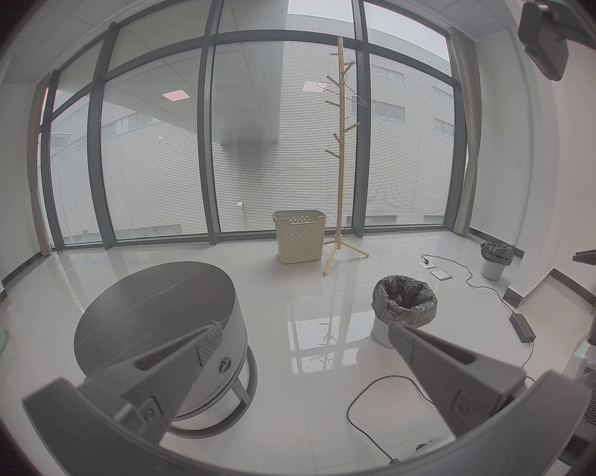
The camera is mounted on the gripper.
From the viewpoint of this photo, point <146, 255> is 1.41 m away.
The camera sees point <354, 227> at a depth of 1.86 m.
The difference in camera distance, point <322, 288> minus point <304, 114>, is -0.42 m.
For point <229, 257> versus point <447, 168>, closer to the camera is point <229, 257>.
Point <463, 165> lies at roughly 1.62 m from the camera.
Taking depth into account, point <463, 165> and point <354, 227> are 1.73 m apart.
